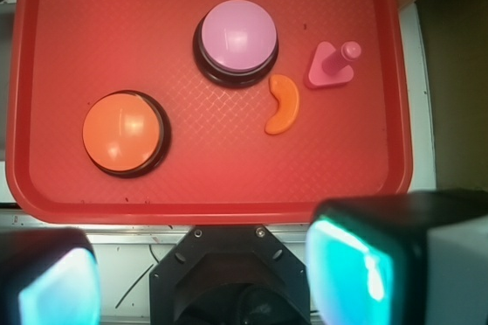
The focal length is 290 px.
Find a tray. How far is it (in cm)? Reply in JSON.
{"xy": [202, 200], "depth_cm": 29.7}
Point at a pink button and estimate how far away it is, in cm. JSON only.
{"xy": [239, 36], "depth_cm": 28.0}
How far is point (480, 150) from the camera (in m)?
0.255
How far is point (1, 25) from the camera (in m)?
0.318
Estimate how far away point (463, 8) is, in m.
0.263
